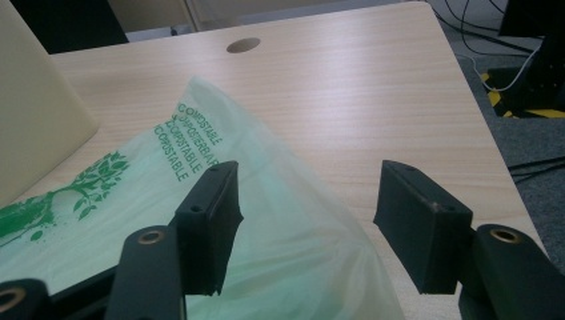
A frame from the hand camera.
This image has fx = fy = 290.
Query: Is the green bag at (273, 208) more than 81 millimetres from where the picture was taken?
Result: Yes.
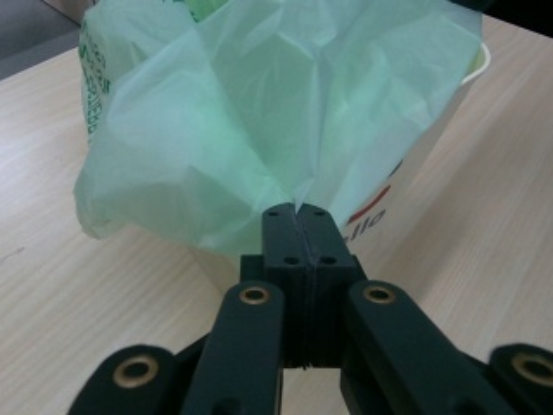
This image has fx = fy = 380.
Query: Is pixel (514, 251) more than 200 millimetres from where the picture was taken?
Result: Yes.
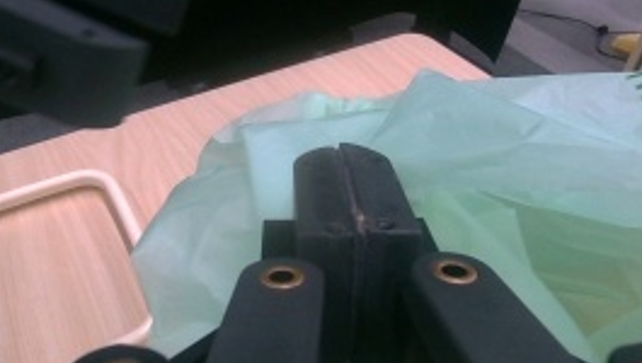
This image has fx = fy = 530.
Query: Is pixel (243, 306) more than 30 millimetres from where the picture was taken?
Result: Yes.
